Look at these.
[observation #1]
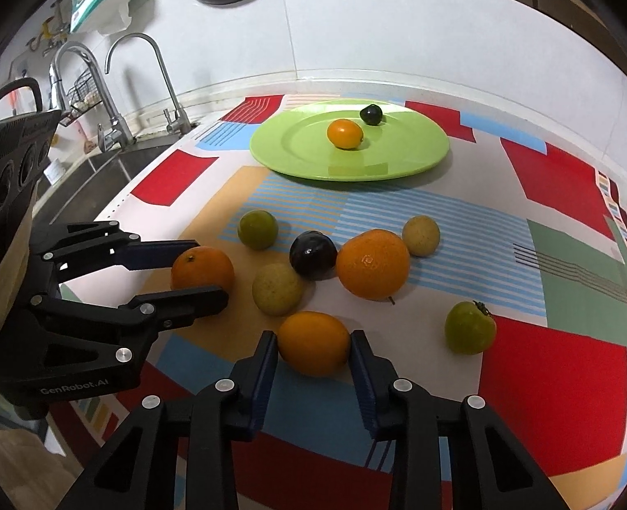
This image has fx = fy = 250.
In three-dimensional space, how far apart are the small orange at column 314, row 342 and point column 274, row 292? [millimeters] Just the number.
39
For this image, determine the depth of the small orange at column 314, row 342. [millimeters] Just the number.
102
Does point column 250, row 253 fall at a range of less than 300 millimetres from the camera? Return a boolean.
true
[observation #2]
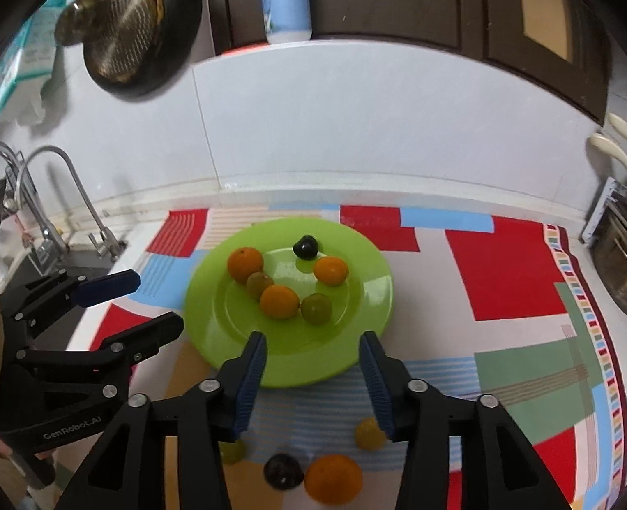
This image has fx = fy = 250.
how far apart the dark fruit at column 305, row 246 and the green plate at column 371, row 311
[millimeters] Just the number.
104
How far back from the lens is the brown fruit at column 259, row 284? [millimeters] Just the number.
244
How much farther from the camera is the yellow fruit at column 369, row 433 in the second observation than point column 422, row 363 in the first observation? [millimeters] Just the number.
28
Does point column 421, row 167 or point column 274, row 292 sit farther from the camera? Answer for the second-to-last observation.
point column 421, row 167
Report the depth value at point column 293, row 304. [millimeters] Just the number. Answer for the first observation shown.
134
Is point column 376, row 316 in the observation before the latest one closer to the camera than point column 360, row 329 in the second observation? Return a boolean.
true
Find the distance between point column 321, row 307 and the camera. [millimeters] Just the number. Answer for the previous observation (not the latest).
143
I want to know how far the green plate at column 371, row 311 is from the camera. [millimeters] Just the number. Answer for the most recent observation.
228
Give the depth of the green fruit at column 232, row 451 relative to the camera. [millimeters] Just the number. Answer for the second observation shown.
135
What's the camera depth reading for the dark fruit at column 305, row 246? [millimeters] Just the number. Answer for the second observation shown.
283
